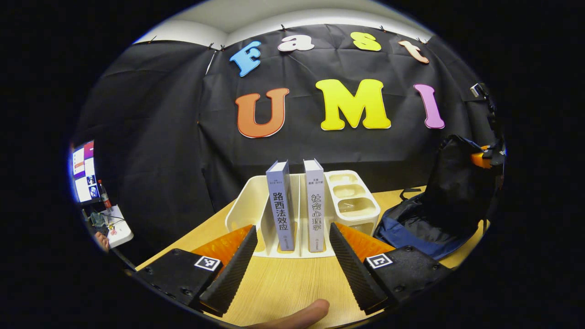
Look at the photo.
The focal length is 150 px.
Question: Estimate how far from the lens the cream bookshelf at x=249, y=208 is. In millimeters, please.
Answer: 402 mm.

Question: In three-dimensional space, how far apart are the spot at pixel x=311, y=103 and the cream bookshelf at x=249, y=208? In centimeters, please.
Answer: 57.7 cm.

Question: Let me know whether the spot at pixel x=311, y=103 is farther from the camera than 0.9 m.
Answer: No.

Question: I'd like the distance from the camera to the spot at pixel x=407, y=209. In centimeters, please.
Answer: 30.7 cm.

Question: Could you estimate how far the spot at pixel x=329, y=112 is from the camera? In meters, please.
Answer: 0.613 m.

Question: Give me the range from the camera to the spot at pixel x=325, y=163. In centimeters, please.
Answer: 64.6 cm.

